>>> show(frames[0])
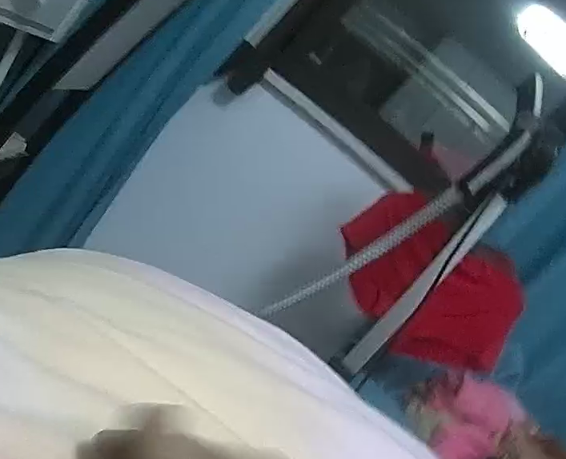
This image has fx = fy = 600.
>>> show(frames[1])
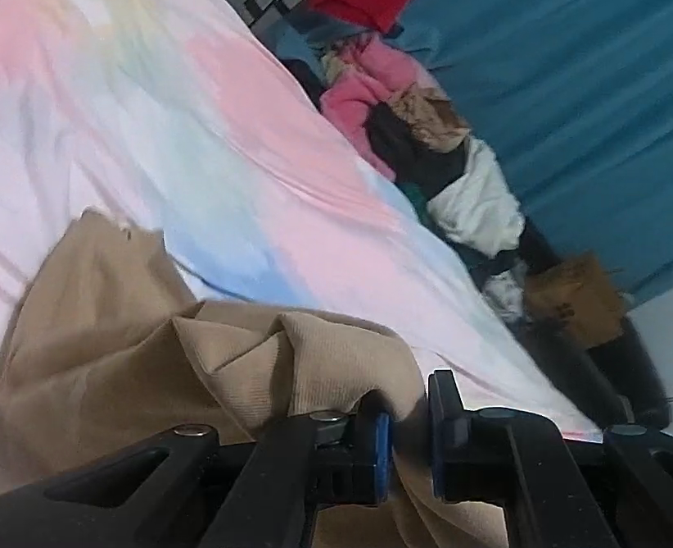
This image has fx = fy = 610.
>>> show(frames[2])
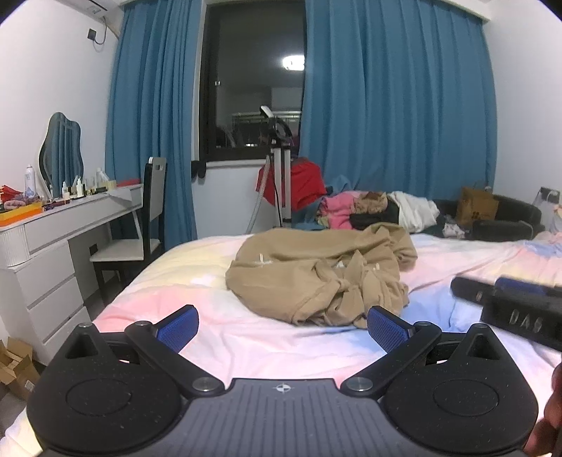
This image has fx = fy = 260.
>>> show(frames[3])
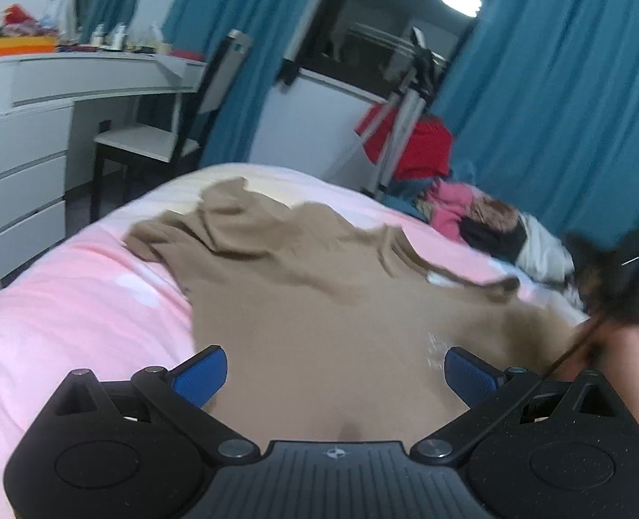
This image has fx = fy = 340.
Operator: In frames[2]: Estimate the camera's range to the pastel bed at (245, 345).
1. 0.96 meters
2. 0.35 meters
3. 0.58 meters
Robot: 2
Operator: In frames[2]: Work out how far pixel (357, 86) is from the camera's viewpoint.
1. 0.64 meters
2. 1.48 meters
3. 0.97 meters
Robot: 2
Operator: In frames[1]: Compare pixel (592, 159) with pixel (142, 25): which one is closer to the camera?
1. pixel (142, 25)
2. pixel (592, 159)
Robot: 1
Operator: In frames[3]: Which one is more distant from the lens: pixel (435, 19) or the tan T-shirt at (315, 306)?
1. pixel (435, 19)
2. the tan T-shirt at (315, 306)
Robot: 1
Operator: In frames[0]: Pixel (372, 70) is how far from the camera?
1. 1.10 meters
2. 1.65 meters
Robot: 2
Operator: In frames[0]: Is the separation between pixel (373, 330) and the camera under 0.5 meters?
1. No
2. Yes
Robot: 1
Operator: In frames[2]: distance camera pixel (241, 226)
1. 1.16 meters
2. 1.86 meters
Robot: 2
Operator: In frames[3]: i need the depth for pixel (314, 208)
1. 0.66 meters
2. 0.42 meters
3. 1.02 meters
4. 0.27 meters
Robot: 2
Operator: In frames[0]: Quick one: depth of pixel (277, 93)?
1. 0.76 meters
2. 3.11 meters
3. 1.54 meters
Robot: 3
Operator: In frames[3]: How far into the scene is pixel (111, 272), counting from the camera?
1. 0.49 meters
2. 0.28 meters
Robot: 2
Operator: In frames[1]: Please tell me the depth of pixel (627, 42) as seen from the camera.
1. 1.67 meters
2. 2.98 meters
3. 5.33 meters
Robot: 1
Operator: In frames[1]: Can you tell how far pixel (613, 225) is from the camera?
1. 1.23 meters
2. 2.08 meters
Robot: 2
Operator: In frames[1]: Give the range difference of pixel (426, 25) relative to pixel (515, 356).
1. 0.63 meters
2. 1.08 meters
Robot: 1
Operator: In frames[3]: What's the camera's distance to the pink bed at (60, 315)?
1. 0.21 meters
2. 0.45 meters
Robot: 1
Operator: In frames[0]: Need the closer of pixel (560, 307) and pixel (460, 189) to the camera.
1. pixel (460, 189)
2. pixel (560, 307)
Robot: 1
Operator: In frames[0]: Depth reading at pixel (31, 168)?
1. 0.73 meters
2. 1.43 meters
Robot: 2
